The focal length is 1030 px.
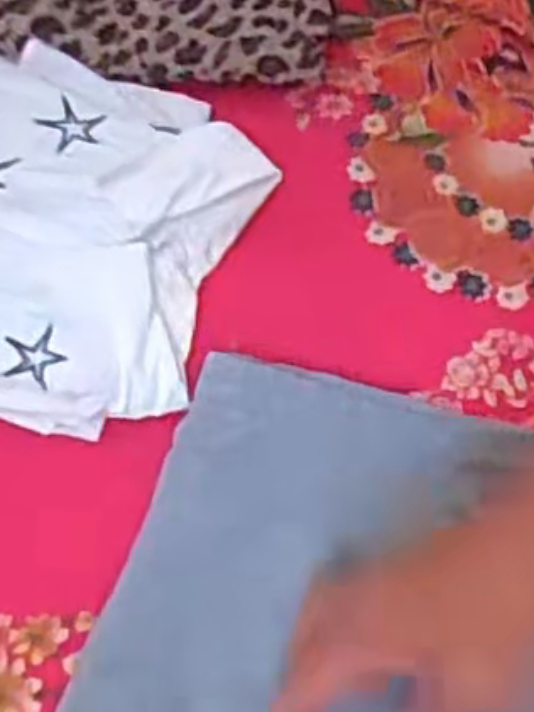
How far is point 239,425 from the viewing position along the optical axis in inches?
20.40

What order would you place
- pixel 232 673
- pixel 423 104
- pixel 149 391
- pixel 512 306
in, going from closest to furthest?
pixel 232 673, pixel 149 391, pixel 512 306, pixel 423 104

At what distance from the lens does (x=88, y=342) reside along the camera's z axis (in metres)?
0.545

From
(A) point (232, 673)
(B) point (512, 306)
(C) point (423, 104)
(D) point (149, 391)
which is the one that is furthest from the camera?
(C) point (423, 104)

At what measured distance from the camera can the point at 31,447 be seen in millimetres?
552

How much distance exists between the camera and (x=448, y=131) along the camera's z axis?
2.214 feet

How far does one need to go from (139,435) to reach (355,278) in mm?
160

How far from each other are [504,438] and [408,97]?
281 millimetres

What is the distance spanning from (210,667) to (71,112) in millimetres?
329

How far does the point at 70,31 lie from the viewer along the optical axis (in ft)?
2.152

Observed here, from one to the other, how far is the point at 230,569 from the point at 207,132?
24.8cm

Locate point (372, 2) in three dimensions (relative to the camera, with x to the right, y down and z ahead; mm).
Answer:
(77, -260, 734)

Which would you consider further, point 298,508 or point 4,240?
point 4,240

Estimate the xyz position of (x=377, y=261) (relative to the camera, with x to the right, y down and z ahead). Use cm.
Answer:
(6.7, -5.7, 61.6)

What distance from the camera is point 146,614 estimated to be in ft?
1.606

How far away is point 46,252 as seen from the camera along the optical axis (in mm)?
563

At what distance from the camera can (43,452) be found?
21.70 inches

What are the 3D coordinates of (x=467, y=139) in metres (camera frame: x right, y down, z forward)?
(0.134, -0.145, 0.673)

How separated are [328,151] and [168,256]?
0.461 ft

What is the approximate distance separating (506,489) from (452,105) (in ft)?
0.976

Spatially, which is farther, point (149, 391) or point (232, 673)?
point (149, 391)

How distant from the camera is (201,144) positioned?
1.933 feet

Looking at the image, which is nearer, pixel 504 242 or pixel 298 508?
pixel 298 508
